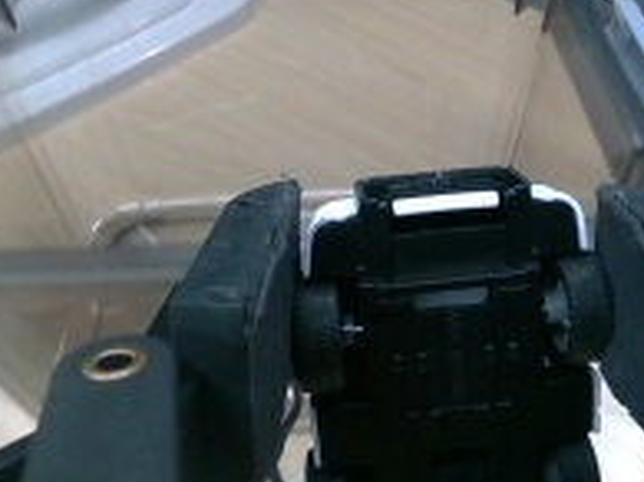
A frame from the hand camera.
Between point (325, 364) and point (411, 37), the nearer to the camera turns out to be point (325, 364).
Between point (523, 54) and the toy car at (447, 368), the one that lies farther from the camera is point (523, 54).
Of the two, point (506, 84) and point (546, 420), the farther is point (506, 84).
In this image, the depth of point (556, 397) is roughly 10 centimeters.
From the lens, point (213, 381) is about 7 centimeters away.
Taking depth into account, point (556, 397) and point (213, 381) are 5 centimeters apart.
